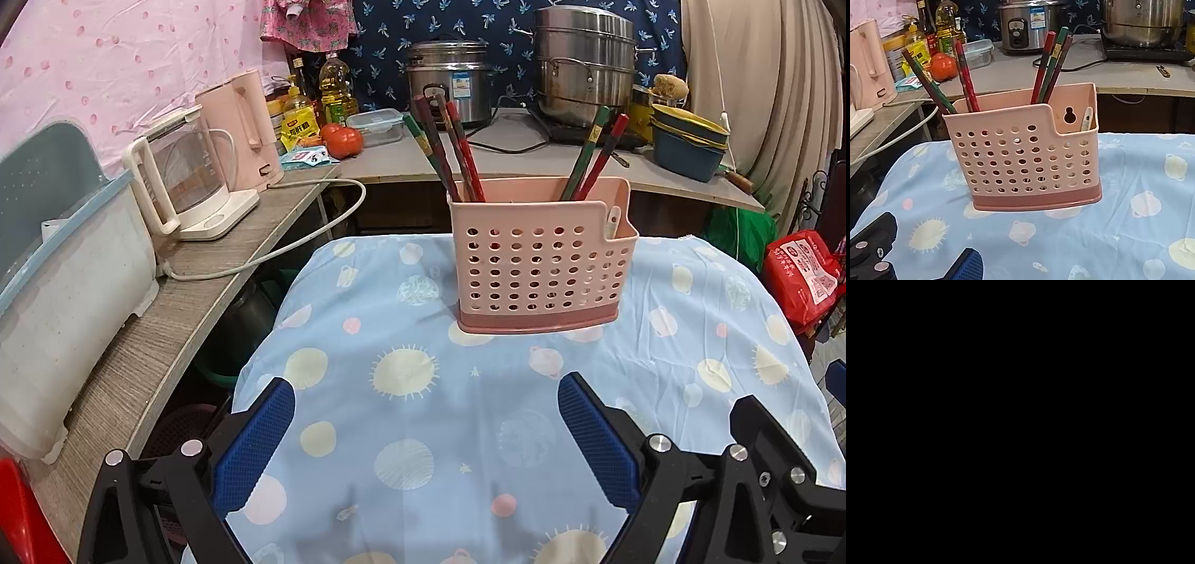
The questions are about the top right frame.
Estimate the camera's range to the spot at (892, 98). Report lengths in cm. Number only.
72.7
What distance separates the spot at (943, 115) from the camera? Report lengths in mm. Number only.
327
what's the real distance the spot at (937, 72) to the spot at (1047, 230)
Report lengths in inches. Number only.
26.9
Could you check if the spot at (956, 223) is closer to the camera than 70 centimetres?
Yes.
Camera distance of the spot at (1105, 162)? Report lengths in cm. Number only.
39.7
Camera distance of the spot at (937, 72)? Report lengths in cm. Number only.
83.5
